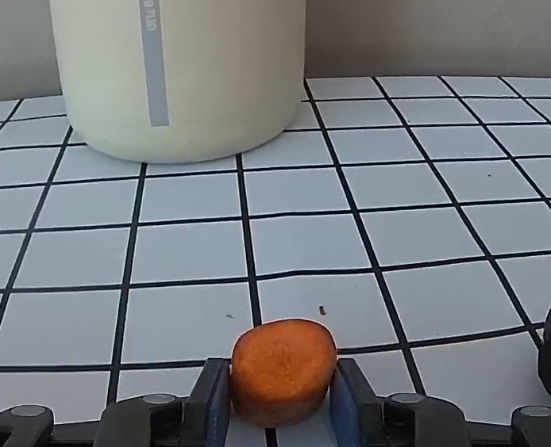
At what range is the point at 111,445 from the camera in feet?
0.273

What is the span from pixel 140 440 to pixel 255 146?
0.222 m

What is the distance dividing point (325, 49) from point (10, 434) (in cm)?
35.9

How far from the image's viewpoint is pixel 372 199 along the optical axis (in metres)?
0.259

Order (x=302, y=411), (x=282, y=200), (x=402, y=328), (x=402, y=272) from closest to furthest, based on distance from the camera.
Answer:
(x=302, y=411) < (x=402, y=328) < (x=402, y=272) < (x=282, y=200)

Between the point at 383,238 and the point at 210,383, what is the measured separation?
5.09 inches

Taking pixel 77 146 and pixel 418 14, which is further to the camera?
pixel 418 14

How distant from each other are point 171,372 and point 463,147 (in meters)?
0.199

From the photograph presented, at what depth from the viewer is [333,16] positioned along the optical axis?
0.386 meters

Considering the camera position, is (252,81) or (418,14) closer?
(252,81)

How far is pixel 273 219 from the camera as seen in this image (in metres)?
0.247

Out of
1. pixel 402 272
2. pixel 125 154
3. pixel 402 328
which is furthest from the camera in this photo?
pixel 125 154

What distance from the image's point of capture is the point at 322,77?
16.07 inches

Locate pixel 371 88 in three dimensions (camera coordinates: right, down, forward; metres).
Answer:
(0.061, -0.086, 0.367)

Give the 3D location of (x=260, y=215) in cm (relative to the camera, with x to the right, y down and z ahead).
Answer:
(-0.6, -0.3, 24.9)

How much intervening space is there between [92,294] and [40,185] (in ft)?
0.299

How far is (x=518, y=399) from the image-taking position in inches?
6.54

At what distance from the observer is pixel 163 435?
9.9cm

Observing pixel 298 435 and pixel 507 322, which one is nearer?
pixel 298 435

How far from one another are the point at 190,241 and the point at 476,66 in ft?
0.937

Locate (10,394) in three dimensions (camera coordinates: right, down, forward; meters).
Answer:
(-0.083, 0.054, 0.168)

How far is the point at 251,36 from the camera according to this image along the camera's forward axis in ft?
0.858

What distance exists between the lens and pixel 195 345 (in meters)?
0.188
